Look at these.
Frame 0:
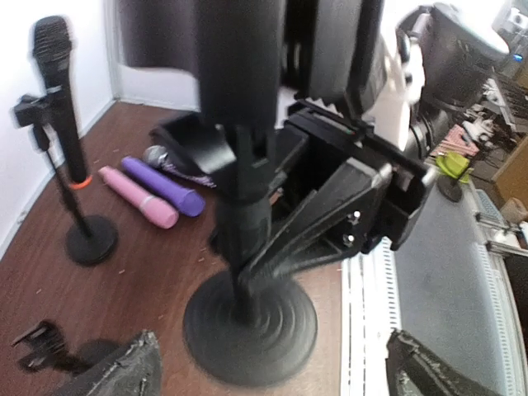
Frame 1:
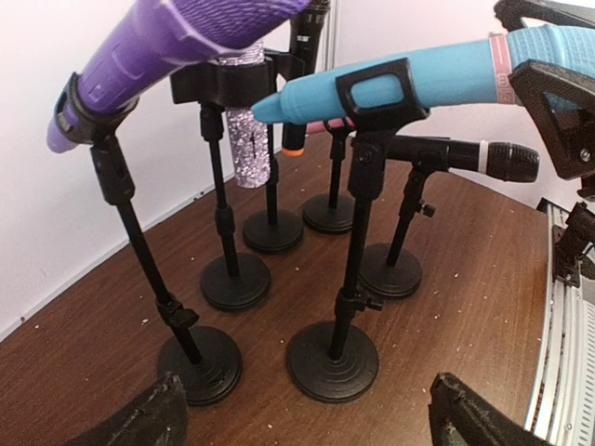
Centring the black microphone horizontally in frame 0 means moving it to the right.
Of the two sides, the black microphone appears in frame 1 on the right.
